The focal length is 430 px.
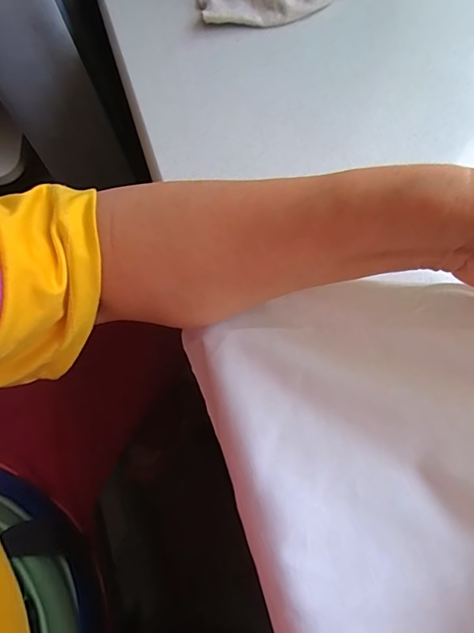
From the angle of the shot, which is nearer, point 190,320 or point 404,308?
point 404,308

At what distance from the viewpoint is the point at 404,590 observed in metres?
0.210

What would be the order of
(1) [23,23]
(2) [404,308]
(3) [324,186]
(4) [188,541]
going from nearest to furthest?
(3) [324,186], (2) [404,308], (1) [23,23], (4) [188,541]

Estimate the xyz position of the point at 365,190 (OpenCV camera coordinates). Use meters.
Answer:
(0.058, -0.057, 0.183)

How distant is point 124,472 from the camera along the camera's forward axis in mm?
864

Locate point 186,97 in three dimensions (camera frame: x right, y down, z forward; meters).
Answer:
(-0.123, -0.564, 1.072)

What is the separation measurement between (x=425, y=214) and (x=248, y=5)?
1.063ft

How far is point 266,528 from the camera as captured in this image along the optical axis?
23.1 centimetres

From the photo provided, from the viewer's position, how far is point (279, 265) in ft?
0.712

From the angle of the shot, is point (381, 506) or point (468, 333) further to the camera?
point (381, 506)

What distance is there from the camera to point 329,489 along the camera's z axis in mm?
229

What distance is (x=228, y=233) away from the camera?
0.715 feet

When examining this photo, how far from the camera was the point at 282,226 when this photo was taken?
0.204m

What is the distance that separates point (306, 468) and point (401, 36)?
1181mm

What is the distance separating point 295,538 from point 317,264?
14.0 centimetres

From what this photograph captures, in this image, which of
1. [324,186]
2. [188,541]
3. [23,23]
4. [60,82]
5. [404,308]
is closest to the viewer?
[324,186]

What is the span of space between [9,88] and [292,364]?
19.18 inches

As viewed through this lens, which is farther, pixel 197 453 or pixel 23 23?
pixel 197 453

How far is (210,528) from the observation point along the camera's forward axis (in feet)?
2.728

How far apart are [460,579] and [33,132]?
64.8cm

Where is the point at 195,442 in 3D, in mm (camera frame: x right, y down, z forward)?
(-76, 242, 869)

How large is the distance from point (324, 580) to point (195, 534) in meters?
0.676

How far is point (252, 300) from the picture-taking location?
0.810 ft
